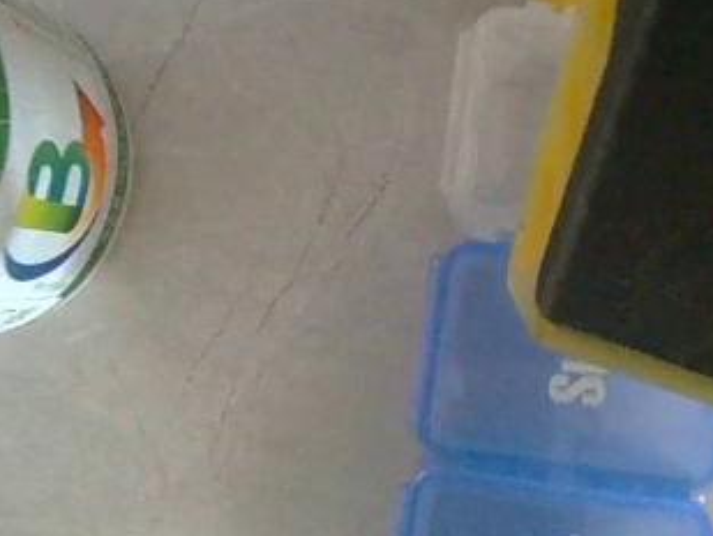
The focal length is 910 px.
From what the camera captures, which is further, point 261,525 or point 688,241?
point 261,525

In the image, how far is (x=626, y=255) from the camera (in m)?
0.060

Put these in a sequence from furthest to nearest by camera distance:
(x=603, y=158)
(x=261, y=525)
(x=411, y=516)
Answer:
(x=261, y=525)
(x=411, y=516)
(x=603, y=158)

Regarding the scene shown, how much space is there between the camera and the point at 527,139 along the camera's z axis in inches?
4.42

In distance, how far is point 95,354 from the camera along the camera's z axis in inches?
5.44

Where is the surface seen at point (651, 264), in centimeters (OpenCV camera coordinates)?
(2.0, 0.0, 6.0)

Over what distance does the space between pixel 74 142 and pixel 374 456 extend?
6.0cm

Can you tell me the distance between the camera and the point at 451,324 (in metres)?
0.114

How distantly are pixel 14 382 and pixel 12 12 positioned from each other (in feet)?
0.188

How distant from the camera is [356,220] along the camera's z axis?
13.4cm

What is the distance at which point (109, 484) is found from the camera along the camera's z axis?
0.452ft

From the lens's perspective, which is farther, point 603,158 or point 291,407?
point 291,407

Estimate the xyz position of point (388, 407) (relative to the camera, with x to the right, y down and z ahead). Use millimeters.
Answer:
(5, 21, 134)

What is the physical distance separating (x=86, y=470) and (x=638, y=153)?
4.31 inches

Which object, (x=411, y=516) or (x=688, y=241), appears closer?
(x=688, y=241)

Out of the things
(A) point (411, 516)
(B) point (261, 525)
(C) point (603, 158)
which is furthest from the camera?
(B) point (261, 525)

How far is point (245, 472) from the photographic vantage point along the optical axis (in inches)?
5.35

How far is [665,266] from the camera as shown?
0.197 ft

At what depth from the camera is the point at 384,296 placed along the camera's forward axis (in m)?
0.134

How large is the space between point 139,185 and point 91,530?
0.168 feet

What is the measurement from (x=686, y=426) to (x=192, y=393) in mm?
71

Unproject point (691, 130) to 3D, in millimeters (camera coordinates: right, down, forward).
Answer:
(19, -8, 49)
